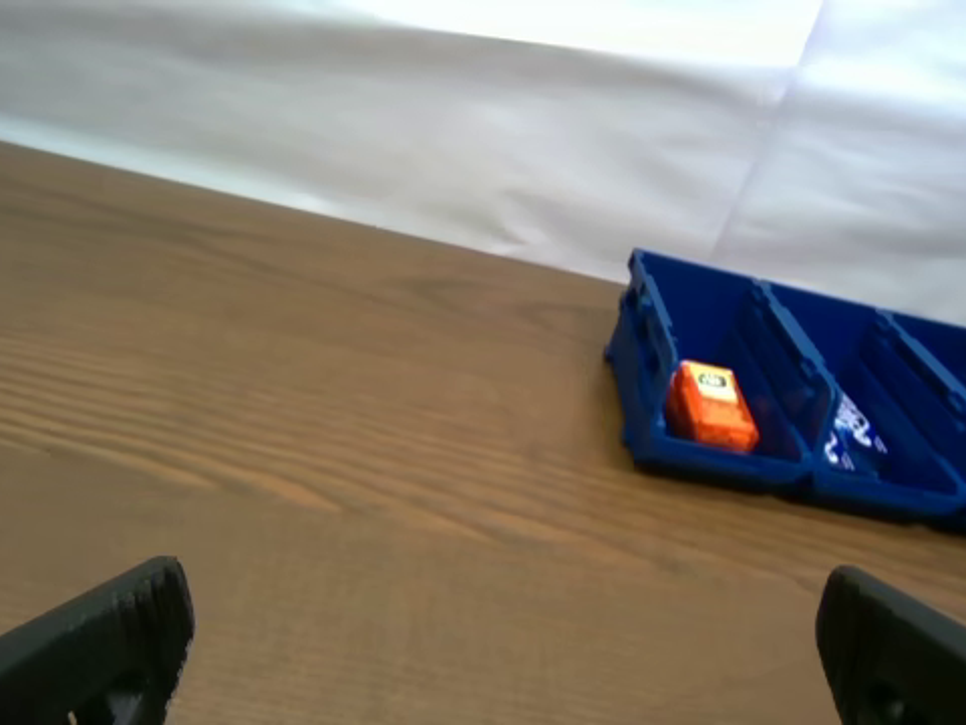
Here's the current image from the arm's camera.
How far apart sideways are the gripper tips and the orange pack near (709, 415), and in what direction? A rough figure will do. Reply in plain English.
That's 4 in right.
I want to know how far the orange pack near (709, 415) is from the camera. A rough figure will do. Reply in plain English.
That's 15 in.
